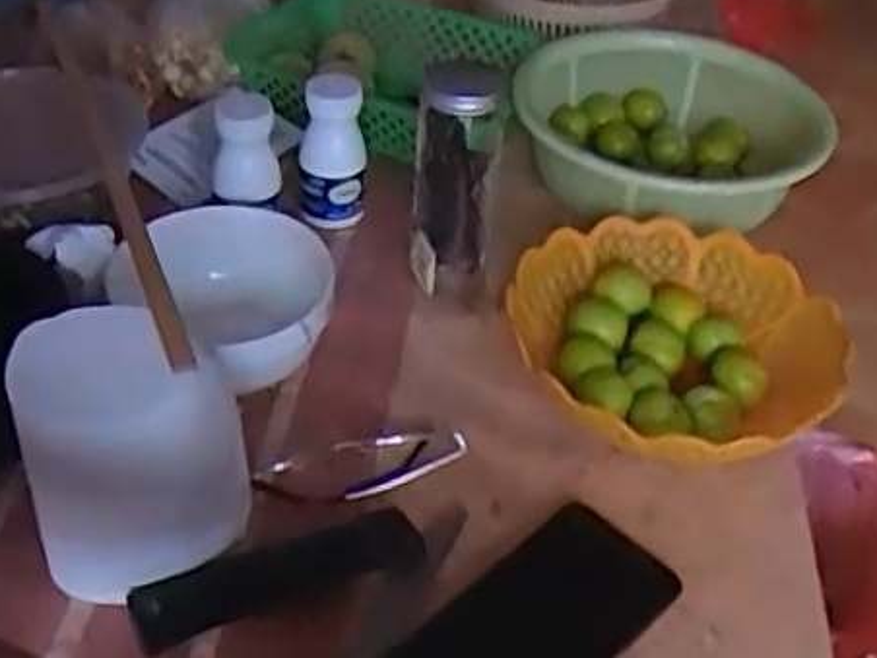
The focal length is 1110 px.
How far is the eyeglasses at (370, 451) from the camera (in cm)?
62.5
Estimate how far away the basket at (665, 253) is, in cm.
69.2
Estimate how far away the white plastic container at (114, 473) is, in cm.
55.1
